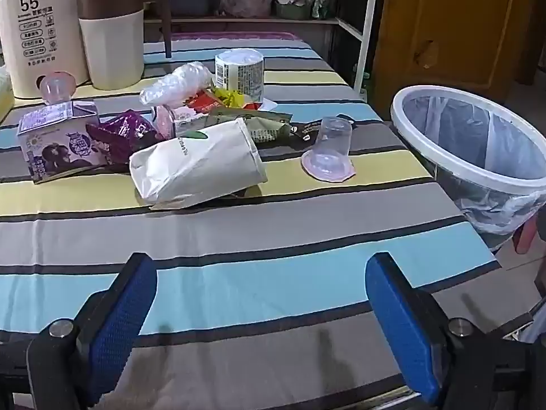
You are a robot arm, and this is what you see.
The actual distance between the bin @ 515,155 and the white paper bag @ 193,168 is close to 46.1 centimeters.
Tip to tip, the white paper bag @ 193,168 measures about 8.6 centimeters.
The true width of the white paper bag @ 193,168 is 4.7 centimeters.
